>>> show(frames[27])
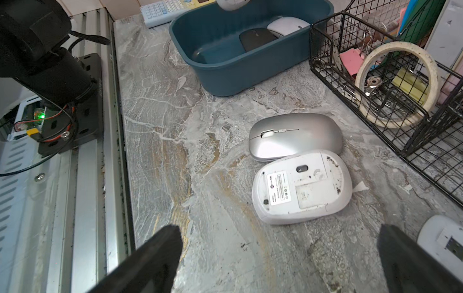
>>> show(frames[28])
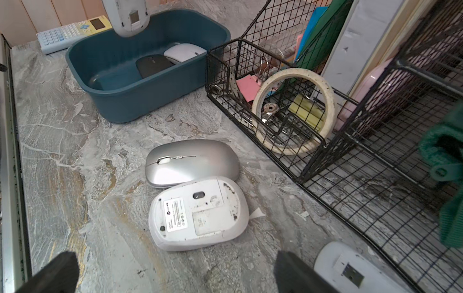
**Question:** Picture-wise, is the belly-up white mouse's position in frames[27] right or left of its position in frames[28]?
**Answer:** right

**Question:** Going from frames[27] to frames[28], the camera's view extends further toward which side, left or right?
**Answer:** right

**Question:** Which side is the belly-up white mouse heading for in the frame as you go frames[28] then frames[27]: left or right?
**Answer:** right

